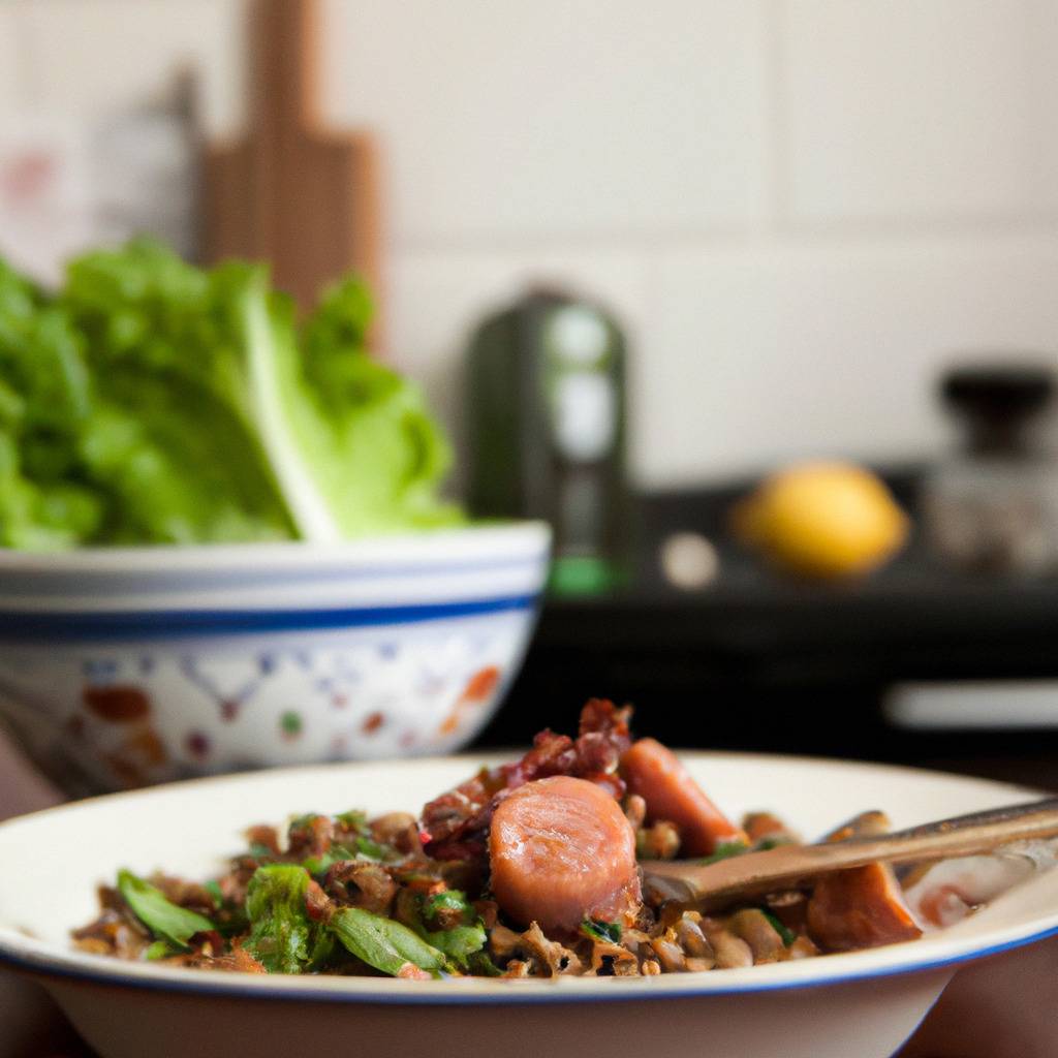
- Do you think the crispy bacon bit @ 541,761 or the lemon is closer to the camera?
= crispy bacon bit
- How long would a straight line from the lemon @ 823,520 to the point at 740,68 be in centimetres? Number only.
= 35
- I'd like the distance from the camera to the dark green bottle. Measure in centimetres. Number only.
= 124
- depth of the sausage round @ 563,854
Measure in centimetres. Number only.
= 40
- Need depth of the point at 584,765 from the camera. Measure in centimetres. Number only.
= 44
